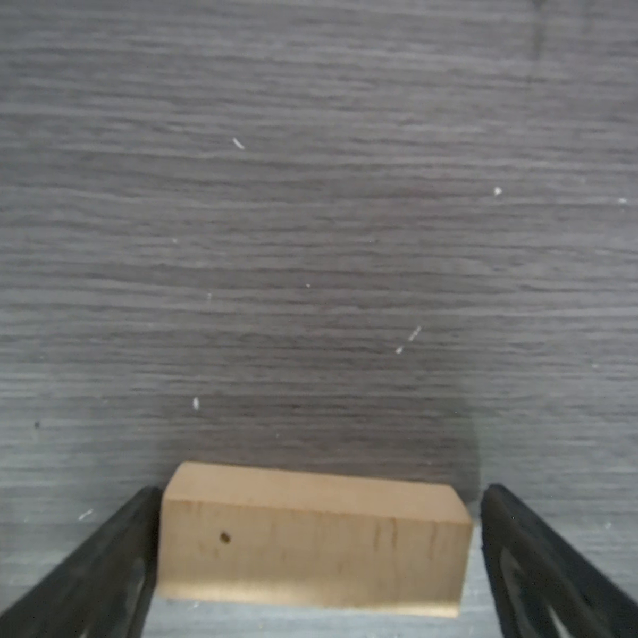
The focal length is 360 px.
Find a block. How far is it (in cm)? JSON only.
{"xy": [272, 537], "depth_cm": 8.5}
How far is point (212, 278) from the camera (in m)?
0.091
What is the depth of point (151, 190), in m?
0.088
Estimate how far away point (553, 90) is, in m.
0.090
